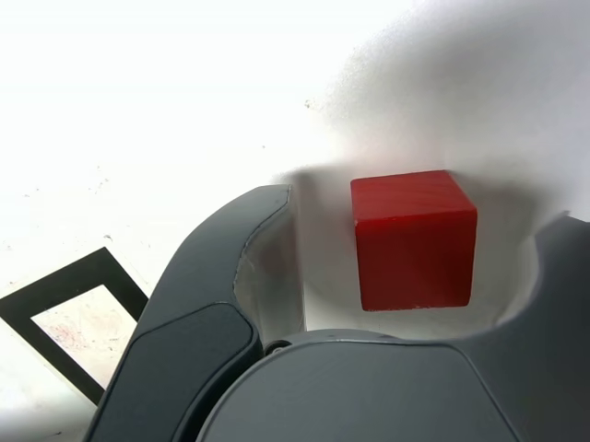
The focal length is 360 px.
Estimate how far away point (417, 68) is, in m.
0.13
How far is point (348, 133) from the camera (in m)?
0.15
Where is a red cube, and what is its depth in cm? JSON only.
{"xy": [415, 218], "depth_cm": 11.9}
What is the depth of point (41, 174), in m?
0.17
